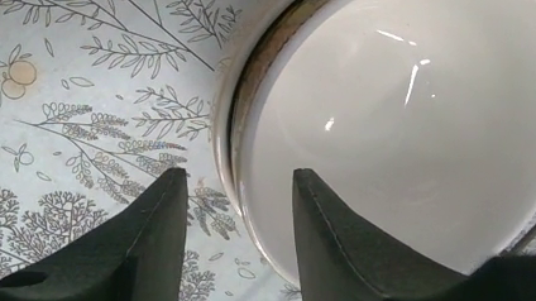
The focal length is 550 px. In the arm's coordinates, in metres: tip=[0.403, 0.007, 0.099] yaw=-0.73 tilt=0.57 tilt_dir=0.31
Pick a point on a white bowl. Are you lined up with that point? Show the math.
White bowl: at (414, 99)
Going straight down, the gripper lands at: (240, 169)
Gap right in the picture: about 0.087 m
Gap up in the picture: about -0.008 m (measured in the arm's xy plane; from this camera angle, the point appears above the landing spot)
Picture right, in the arm's axes = (cos(yaw), sin(yaw)) = (cos(-0.73), sin(-0.73)) = (0.745, -0.667)
Picture up, in the arm's axes = (-sin(yaw), cos(yaw)) = (0.667, 0.745)
Move = gap right * picture right + gap up * picture up = 0.087 * (0.745, -0.667) + (-0.008) * (0.667, 0.745) = (0.059, -0.064) m
Goal = tip + move = (0.403, 0.007) + (0.059, -0.064) = (0.462, -0.057) m
Length of the move = sqrt(0.059^2 + (-0.064)^2) = 0.087 m
Lined up (within 0.02 m)? 0.087 >= 0.02, so no
